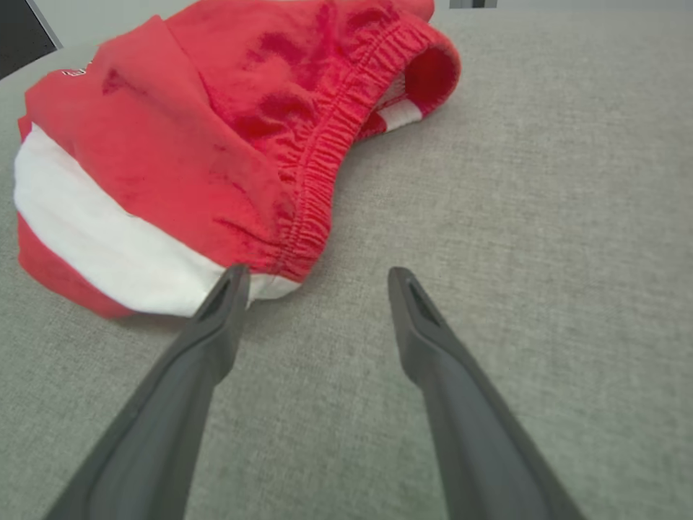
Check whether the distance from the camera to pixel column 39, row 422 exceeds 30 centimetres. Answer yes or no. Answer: no
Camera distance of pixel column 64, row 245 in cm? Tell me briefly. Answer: Its depth is about 12.1 centimetres.
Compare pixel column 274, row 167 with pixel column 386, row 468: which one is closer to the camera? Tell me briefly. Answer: That's pixel column 386, row 468.
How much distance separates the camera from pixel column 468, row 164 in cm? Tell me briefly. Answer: Roughly 15.4 centimetres from the viewpoint.
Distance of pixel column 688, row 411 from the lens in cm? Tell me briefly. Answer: 9.2 centimetres or so.
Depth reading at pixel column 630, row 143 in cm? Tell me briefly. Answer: Looks like 15.2 centimetres.
